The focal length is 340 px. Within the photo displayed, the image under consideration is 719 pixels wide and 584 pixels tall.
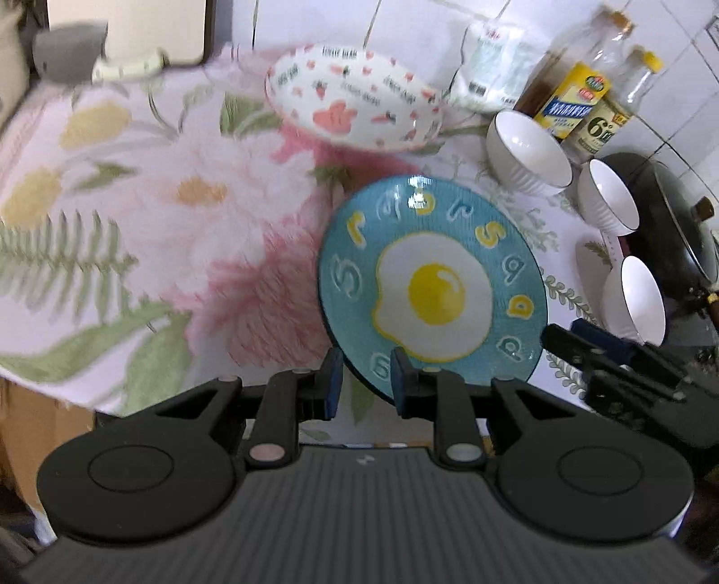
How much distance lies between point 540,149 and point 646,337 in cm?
27.9

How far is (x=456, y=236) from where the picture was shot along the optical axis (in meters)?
0.272

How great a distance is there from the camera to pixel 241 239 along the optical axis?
261 millimetres

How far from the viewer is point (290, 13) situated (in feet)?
1.060

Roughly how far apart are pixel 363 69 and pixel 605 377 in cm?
41.7

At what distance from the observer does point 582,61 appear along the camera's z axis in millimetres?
301

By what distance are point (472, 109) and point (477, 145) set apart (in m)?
0.071

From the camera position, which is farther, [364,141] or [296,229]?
[364,141]

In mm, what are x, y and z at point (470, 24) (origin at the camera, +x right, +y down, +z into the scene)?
(134, -315, 314)

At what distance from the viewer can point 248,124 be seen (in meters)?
0.308

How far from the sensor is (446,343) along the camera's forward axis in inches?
9.77

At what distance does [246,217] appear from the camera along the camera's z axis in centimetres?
27.0

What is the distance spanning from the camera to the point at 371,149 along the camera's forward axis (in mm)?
323

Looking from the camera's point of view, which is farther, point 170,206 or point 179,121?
point 179,121

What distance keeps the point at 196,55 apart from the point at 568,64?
19.50 inches

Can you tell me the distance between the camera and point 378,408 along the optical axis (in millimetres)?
239

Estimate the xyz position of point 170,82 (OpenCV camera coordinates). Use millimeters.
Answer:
(-230, -233, 305)

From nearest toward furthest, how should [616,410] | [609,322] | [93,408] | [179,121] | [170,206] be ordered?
[616,410]
[93,408]
[170,206]
[179,121]
[609,322]

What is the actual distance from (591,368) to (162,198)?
349 millimetres

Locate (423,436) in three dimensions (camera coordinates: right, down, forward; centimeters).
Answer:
(4.7, 12.4, 23.8)

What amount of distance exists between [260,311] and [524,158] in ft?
1.196

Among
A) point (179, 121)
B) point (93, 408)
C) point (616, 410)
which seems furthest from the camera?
point (179, 121)

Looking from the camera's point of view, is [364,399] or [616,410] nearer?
[616,410]
